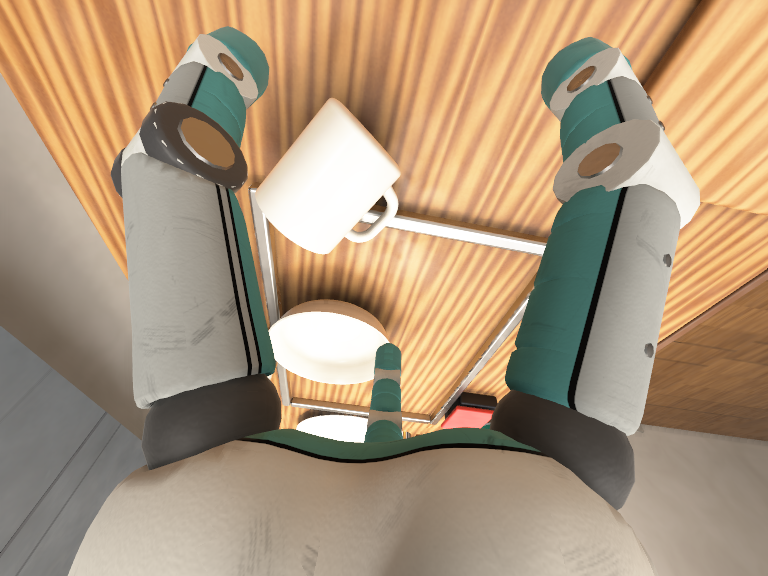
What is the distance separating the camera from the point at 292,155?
0.689 ft

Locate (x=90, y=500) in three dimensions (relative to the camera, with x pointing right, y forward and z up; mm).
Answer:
(-740, 722, -536)

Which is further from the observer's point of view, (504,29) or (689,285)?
(689,285)

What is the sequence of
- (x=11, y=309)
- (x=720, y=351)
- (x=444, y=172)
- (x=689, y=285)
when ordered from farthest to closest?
(x=720, y=351), (x=11, y=309), (x=689, y=285), (x=444, y=172)

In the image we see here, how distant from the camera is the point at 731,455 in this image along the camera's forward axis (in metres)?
2.60

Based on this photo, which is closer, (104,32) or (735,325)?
(104,32)

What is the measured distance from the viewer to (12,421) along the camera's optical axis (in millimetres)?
519

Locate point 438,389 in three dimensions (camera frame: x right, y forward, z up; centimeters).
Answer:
(11.0, 58.0, -20.6)

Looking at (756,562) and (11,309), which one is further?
(756,562)

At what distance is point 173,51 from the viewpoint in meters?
0.22

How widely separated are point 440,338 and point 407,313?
8.1cm

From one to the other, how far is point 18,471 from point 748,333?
122.70 inches

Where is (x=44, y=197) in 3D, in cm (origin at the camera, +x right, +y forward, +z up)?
(-95.1, 80.2, 25.3)

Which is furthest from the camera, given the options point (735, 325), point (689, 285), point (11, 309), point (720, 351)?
point (720, 351)

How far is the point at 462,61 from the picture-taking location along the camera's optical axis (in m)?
0.22

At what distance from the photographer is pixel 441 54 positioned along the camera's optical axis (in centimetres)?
21.6

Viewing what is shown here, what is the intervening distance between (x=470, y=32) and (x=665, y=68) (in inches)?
5.52

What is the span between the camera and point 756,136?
0.740 ft

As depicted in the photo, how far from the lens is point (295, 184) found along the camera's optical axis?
20.8 centimetres

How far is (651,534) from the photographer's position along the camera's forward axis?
2.04 meters

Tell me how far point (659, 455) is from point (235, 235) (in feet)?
12.20

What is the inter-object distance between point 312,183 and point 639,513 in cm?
324.7

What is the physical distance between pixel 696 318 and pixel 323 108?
539mm
